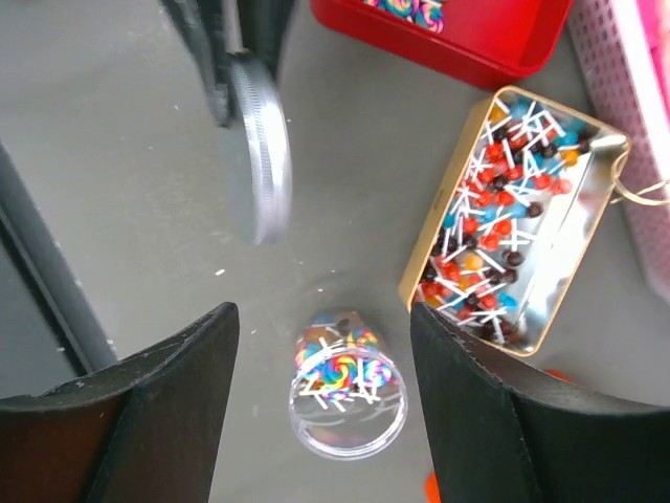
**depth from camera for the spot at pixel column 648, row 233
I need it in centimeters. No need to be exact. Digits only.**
34

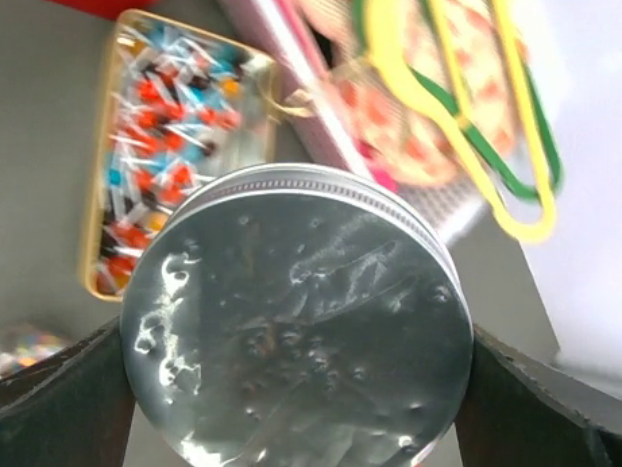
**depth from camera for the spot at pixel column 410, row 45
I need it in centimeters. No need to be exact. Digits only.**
41

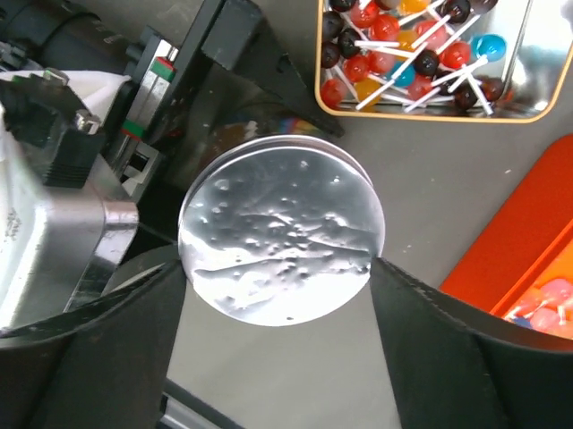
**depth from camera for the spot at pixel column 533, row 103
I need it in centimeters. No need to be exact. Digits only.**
18

